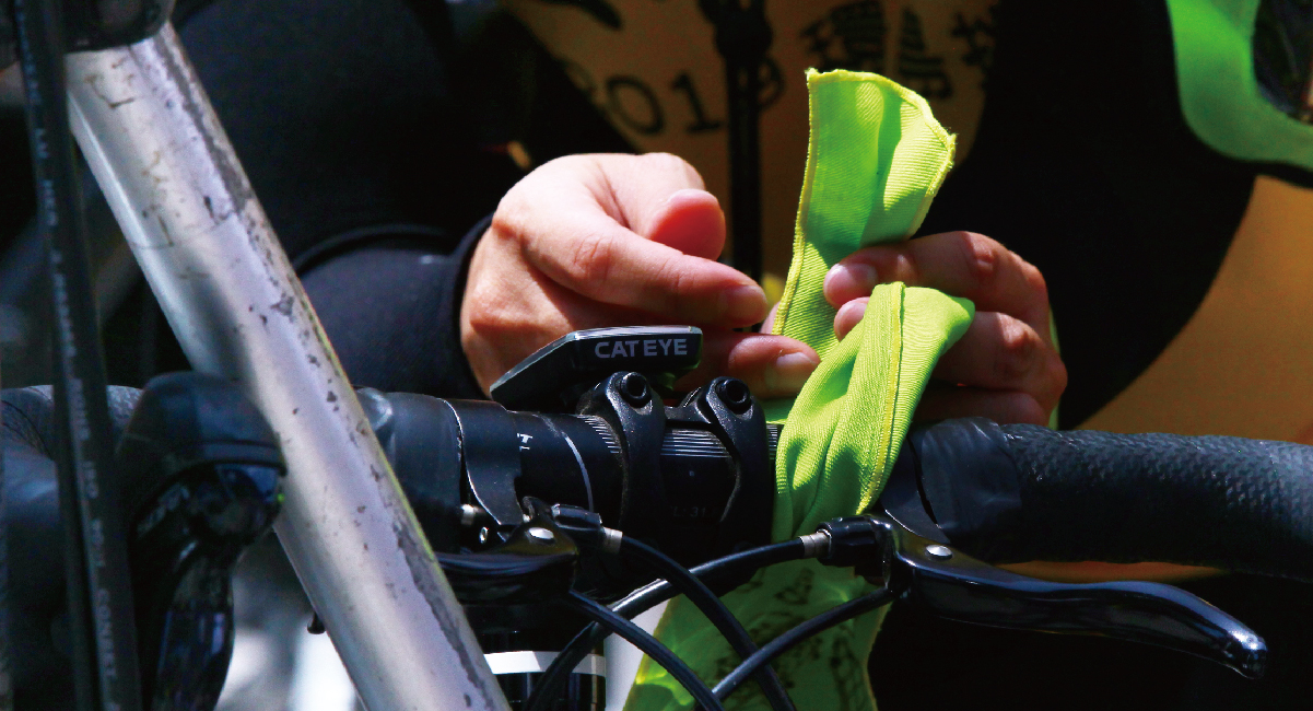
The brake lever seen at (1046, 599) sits 41 cm from the camera.
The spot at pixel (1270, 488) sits 46 cm from the camera.
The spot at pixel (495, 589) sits 38 cm from the camera.
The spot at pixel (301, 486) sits 37 cm from the camera.
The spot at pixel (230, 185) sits 37 cm from the camera.
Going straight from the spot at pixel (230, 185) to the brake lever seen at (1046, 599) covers 22 cm.
